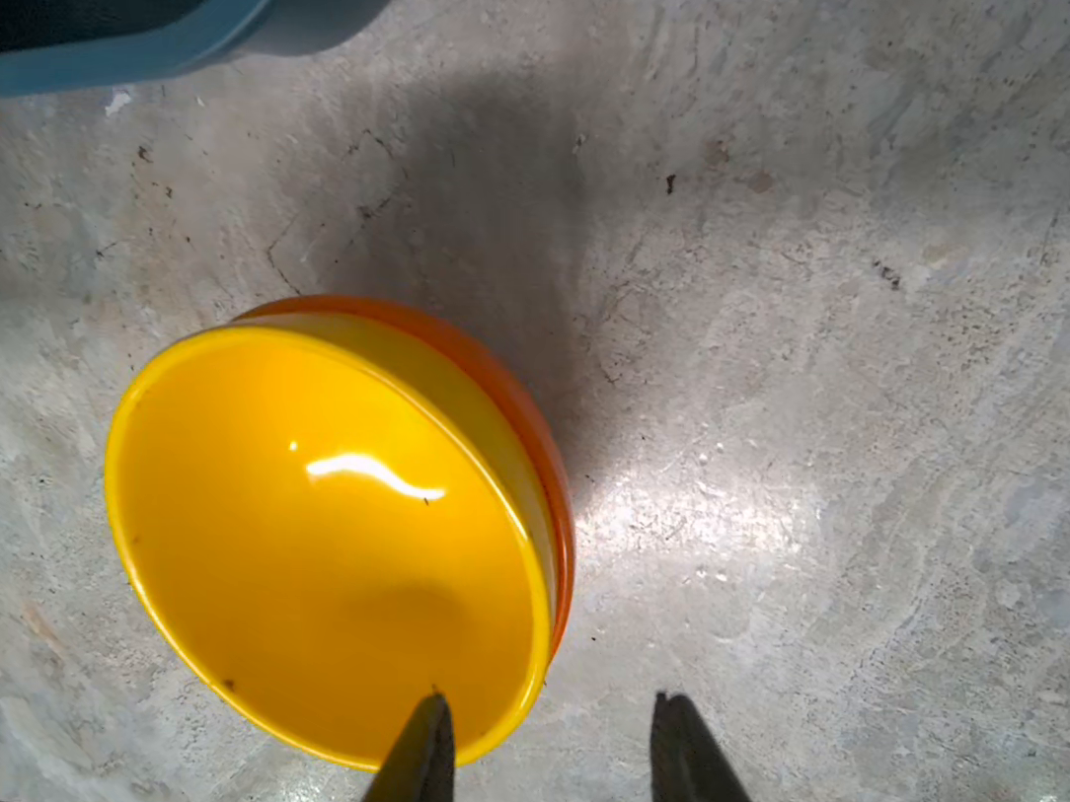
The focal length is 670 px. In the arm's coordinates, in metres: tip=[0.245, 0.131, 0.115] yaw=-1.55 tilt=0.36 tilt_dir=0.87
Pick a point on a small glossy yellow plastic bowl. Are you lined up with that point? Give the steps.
Small glossy yellow plastic bowl: at (336, 490)
Going straight down, the gripper lands at: (643, 444)
Gap right in the picture ≈ -0.084 m
Gap up in the picture ≈ -0.009 m
Picture right, in the arm's axes = (cos(yaw), sin(yaw)) = (cos(-1.55), sin(-1.55)) = (0.021, -1.000)
Picture up, in the arm's axes = (-sin(yaw), cos(yaw)) = (1.000, 0.021)
Move = gap right × picture right + gap up × picture up = -0.084 × (0.021, -1.000) + (-0.009) × (1.000, 0.021) = (-0.011, 0.084) m
Target = tip + move = (0.245, 0.131) + (-0.011, 0.084) = (0.234, 0.215) m
Length of the move = √((-0.011)² + 0.084²) = 0.085 m
Lined up (within 0.02 m)? 0.085 ≥ 0.02, so no
